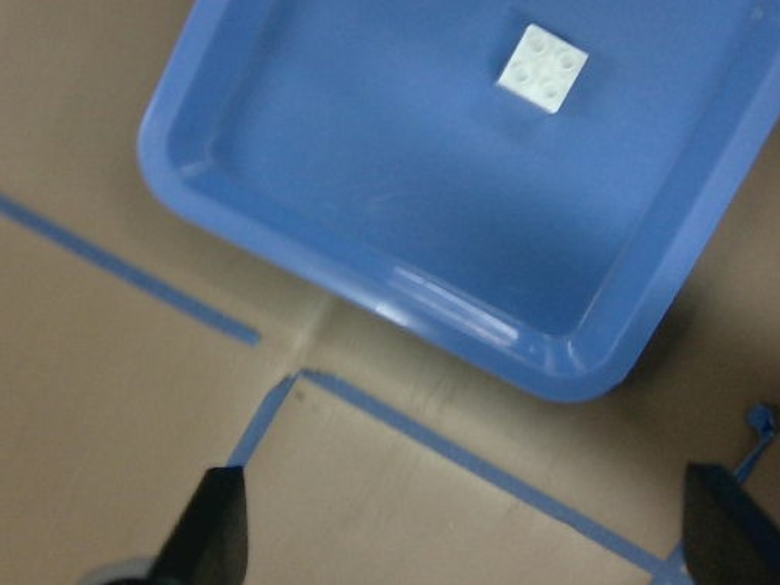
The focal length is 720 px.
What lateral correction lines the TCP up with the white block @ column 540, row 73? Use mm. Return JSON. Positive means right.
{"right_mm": 55}
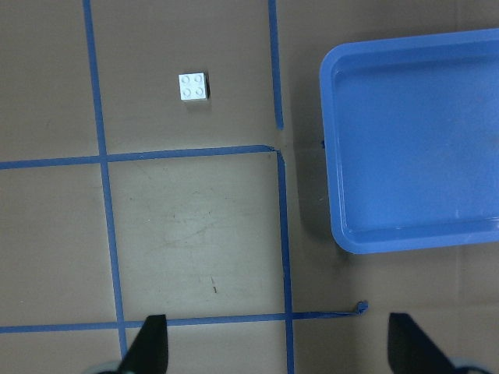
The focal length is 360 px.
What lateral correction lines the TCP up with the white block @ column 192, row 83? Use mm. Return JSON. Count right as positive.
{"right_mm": -88}
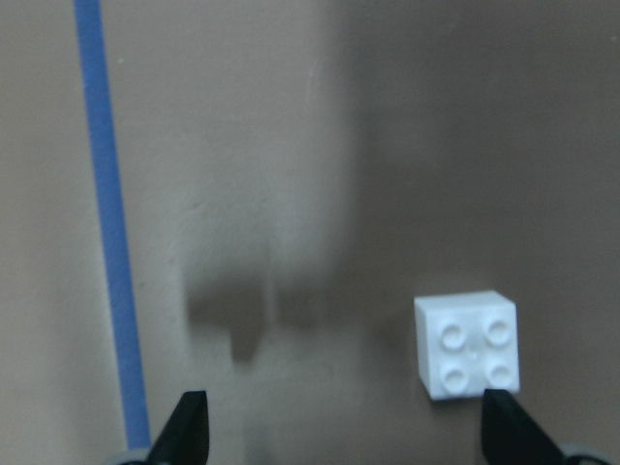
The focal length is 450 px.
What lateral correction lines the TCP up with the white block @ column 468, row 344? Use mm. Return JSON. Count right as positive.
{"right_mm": 45}
